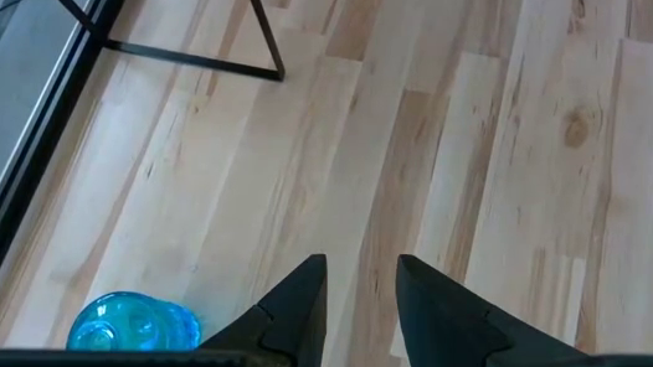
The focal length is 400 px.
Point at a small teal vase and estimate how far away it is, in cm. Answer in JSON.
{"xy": [129, 326], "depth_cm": 26.1}
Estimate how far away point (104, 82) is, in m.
0.412
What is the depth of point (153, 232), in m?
0.364
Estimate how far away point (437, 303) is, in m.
0.076
